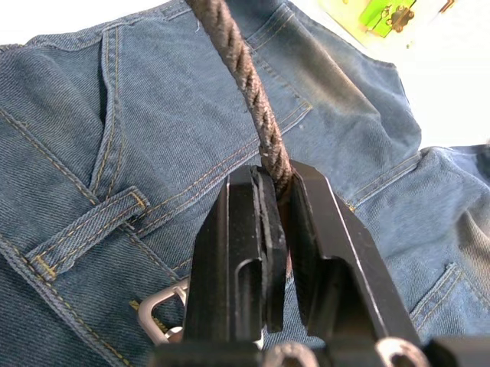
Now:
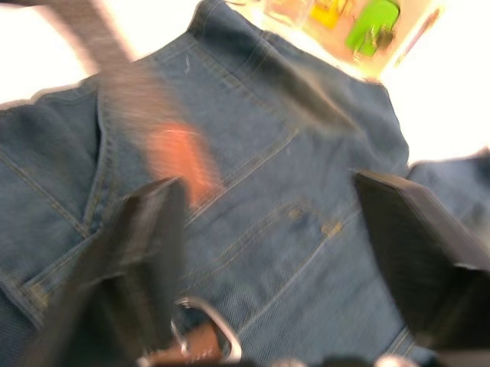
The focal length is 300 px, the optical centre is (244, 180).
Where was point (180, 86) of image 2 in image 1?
[190, 47]
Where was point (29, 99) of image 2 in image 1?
[24, 44]
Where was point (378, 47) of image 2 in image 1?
[393, 27]
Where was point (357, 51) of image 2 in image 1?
[371, 30]
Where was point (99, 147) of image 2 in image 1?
[105, 106]
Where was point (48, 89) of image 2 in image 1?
[45, 36]
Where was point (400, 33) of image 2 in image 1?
[419, 13]
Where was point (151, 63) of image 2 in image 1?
[158, 18]
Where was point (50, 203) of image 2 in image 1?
[52, 163]
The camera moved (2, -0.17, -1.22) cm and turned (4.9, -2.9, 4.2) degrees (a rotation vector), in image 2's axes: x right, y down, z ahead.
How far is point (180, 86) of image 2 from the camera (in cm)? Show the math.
Match in image 1: (190, 47)
Lens distortion: small
Corrected for the turn = (190, 47) rotated by (-4.9, 2.9, -4.2) degrees = (199, 81)
Disparity in x = 199 - 180 = 19 px
Pixels from centre = 199 - 244 = -45 px
Depth = (focal length × move right - pixels from centre × move ahead) / disparity = (300 × 2 - (-45) × (-1.22)) / 19 = (600 - 54.9) / 19 = 545.1 / 19 = 28.7 cm
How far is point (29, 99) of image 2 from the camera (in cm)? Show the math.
Match in image 1: (24, 44)
Lens distortion: small
Corrected for the turn = (24, 44) rotated by (-4.9, 2.9, -4.2) degrees = (45, 93)
Disparity in x = 45 - 29 = 16 px
Pixels from centre = 45 - 244 = -199 px
Depth = (focal length × move right - pixels from centre × move ahead) / disparity = (300 × 2 - (-199) × (-1.22)) / 16 = (600 - 242.78) / 16 = 357.22 / 16 = 22.3 cm
